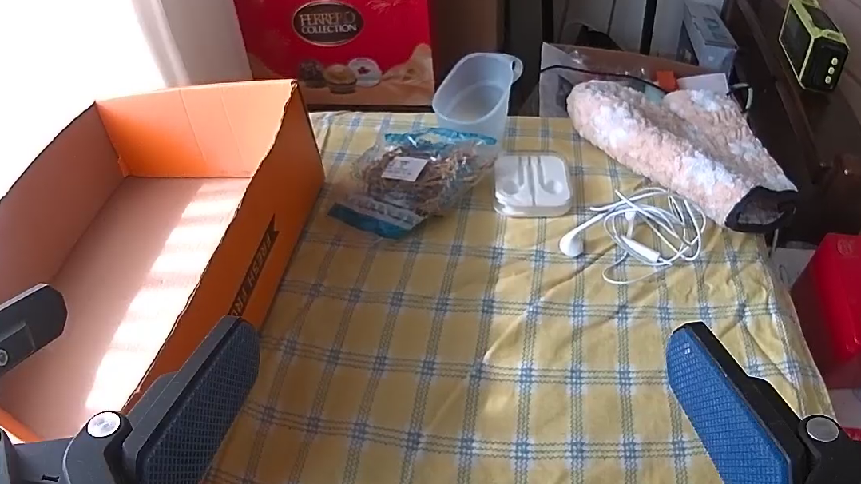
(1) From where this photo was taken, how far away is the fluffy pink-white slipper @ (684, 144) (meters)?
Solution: 0.325 m
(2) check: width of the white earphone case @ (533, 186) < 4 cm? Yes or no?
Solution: no
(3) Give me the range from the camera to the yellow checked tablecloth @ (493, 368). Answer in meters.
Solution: 0.269 m
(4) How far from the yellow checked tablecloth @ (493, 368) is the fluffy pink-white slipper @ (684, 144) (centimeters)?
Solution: 20.2 cm
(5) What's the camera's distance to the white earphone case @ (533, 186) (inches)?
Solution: 14.6 in
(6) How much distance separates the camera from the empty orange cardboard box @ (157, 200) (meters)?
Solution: 0.386 m
